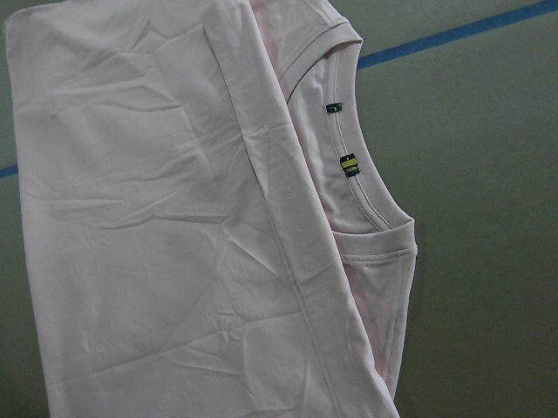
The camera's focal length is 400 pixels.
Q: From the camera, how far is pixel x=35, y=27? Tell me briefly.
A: Pixel x=35, y=27 sits 0.449 meters from the camera.
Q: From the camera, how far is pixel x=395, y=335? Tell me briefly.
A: Pixel x=395, y=335 sits 0.293 meters from the camera.
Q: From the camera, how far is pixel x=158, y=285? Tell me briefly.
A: Pixel x=158, y=285 sits 0.356 meters from the camera.
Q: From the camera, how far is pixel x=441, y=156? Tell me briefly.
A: Pixel x=441, y=156 sits 0.302 meters from the camera.
